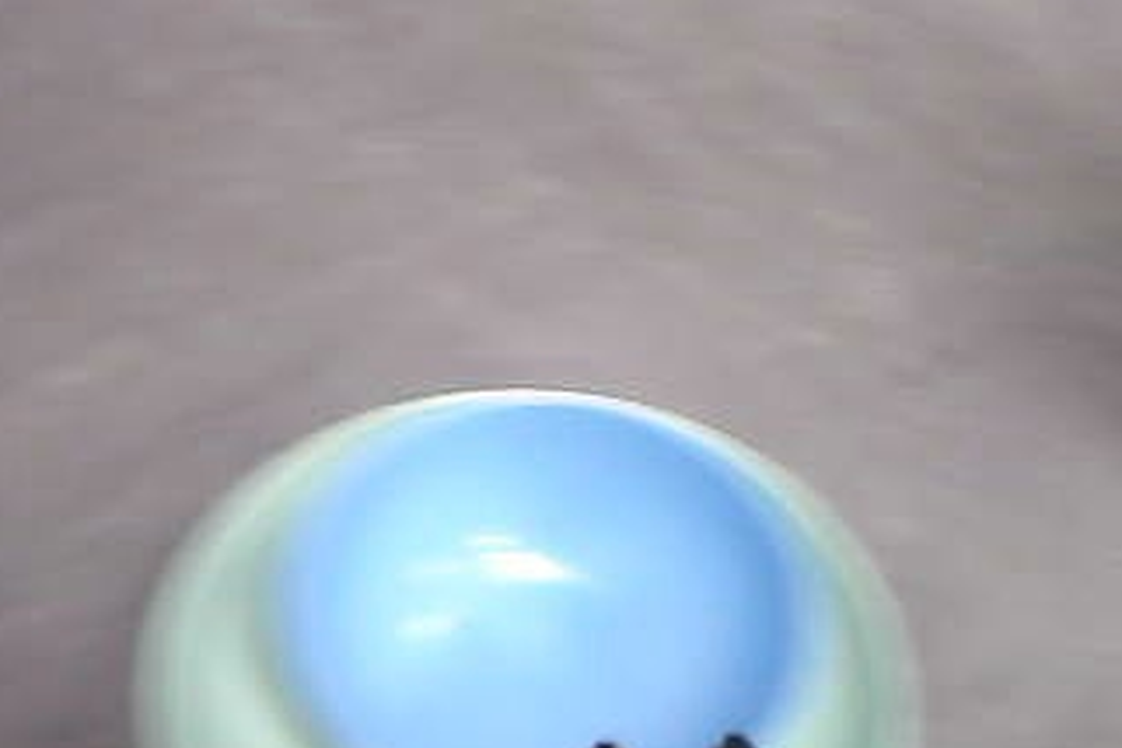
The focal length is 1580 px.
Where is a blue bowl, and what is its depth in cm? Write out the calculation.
Location: (533, 578)
Edge pixels: (270, 615), (826, 615)
Apparent size = 826 − 270 = 556 px
Actual size ≈ 15.1 cm
Depth = focal length × actual size / apparent size = 1580 × 15.1 / 556 = 42.9 cm
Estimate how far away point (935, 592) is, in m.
0.493
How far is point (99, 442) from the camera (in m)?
0.499
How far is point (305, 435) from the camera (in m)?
0.510
